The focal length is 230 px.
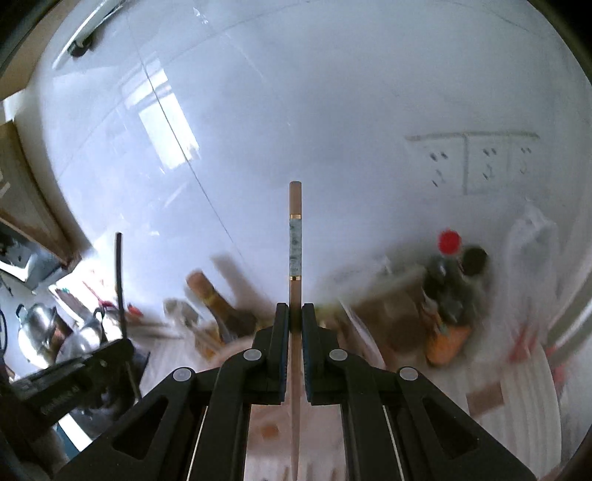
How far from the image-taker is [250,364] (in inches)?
2.74

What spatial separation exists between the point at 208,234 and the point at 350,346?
9.73 inches

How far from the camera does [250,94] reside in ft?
0.627

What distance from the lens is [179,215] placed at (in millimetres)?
295

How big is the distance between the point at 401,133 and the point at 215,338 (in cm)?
44.8

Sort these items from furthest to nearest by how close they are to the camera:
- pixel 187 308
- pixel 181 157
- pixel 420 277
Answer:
1. pixel 187 308
2. pixel 420 277
3. pixel 181 157

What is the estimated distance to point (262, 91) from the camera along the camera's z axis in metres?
0.188

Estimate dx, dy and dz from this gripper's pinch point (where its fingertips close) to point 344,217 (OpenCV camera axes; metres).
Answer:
(0.059, -0.084, 0.151)

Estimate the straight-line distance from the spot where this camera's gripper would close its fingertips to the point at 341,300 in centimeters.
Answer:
18.9

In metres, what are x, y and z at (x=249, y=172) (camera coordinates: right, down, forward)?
(-0.054, -0.096, 0.251)

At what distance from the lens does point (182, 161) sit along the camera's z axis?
0.799ft

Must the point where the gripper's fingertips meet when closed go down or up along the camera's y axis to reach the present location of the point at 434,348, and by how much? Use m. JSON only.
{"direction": "down", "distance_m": 0.082}

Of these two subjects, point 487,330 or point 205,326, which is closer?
point 487,330

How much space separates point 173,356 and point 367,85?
2.002ft

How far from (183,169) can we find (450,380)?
471 mm

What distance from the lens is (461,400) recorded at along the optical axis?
217 mm

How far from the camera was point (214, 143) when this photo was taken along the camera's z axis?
22.8cm

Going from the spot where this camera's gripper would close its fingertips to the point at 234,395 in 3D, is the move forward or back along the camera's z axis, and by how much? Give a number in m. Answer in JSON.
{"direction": "back", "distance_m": 0.074}

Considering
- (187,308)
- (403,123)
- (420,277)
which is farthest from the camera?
(187,308)

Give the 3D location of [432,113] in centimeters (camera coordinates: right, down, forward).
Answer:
(14.8, -15.4, 18.1)

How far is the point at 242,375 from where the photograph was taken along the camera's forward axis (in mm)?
64

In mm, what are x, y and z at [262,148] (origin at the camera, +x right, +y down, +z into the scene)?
(-38, -117, 231)

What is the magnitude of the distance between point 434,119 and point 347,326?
276 millimetres

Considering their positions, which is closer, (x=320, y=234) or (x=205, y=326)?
(x=320, y=234)

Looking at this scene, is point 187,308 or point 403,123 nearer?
point 403,123

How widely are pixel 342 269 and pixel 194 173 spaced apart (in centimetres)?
24.4

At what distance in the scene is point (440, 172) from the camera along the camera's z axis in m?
0.224
